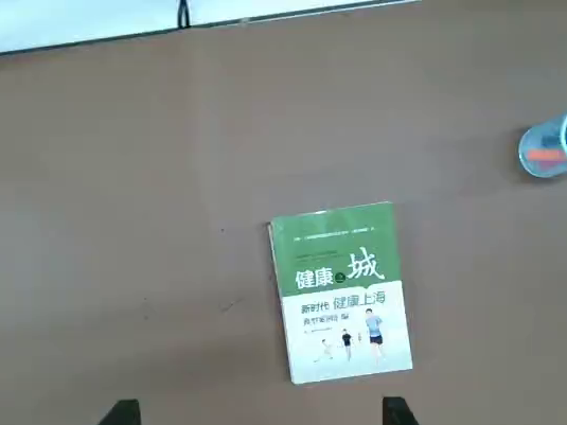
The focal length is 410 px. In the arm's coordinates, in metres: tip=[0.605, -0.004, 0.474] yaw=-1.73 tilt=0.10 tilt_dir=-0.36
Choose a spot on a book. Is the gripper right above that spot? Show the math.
Book: at (336, 257)
Where the gripper would land: (276, 288)
Error right in the picture ≈ 0.085 m
Error up in the picture ≈ 0.047 m
Picture right, in the arm's axes = (cos(yaw), sin(yaw)) = (cos(-1.73), sin(-1.73)) = (-0.159, -0.987)
Picture up, in the arm's axes = (-sin(yaw), cos(yaw)) = (0.987, -0.159)
Move = error right * picture right + error up * picture up = 0.085 * (-0.159, -0.987) + 0.047 * (0.987, -0.159) = (0.033, -0.091) m
Goal = tip + move = (0.605, -0.004) + (0.033, -0.091) = (0.638, -0.095) m
Length of the move = sqrt(0.033^2 + (-0.091)^2) = 0.097 m
Lined up (within 0.02 m)? 0.097 >= 0.02, so no
